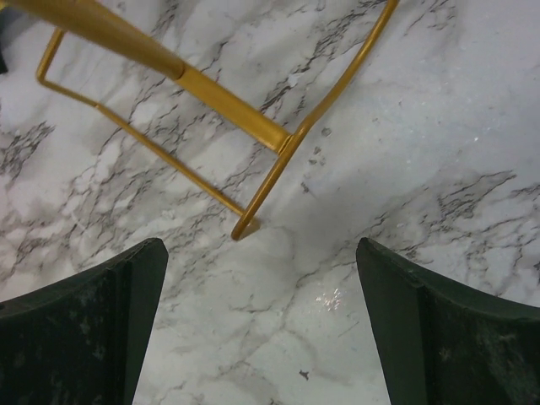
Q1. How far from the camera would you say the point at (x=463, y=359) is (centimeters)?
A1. 6.6 centimeters

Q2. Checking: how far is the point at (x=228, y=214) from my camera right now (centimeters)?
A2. 21.9 centimeters

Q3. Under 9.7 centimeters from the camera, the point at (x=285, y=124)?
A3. No

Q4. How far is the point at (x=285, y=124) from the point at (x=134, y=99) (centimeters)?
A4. 11.0 centimeters

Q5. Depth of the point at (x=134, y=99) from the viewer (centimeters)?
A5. 23.0 centimeters

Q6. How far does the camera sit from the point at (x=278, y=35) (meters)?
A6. 0.198 meters

